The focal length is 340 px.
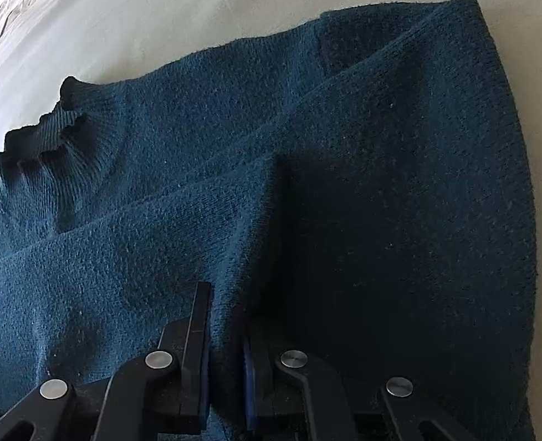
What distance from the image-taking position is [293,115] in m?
0.12

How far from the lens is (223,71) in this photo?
0.487 feet

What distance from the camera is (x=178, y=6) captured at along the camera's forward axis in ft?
0.63

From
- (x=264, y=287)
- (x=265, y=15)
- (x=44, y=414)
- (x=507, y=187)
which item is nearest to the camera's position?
(x=44, y=414)

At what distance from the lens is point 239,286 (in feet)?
0.35

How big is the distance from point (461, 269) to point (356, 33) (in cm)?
9.3

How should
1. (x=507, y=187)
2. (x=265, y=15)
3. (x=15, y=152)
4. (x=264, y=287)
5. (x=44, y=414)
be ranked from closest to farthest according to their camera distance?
(x=44, y=414)
(x=507, y=187)
(x=264, y=287)
(x=265, y=15)
(x=15, y=152)

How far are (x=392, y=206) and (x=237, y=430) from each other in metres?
0.09

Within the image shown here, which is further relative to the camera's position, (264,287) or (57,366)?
(57,366)

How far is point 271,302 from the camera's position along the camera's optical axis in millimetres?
119

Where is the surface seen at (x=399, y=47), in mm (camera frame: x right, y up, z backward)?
(48, 60, -105)

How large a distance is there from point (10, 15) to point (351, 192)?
0.97 meters

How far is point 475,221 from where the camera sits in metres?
0.09

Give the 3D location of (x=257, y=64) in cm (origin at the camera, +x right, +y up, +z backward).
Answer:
(-0.5, 6.8, -14.0)

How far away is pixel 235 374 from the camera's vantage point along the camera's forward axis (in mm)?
96

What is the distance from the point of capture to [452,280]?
0.09 meters

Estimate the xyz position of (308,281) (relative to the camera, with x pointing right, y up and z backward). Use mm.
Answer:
(13, -20, -113)

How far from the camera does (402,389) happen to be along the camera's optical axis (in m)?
0.07

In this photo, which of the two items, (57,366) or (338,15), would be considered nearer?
(338,15)

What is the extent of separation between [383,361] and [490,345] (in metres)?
0.04

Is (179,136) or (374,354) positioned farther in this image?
(179,136)

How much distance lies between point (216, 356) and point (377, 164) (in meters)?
0.08

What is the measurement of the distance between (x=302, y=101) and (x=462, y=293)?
3.44 inches
